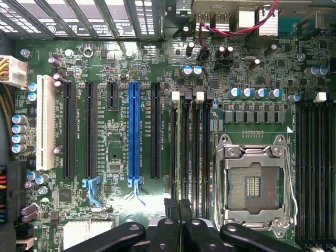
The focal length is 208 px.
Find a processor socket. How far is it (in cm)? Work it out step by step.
Location: (254, 183)
Edge pixels: (213, 185), (292, 186)
Span in the image = √((292 − 213)² + (186 − 185)²) = 79 px
Physical span ≈ 7.9 cm
Distance from the camera = focal length × physical span / span in the image = 208 × 7.9 / 79 = 20.8 cm
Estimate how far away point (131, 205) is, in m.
0.201
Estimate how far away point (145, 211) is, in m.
0.201
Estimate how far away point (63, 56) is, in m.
0.200
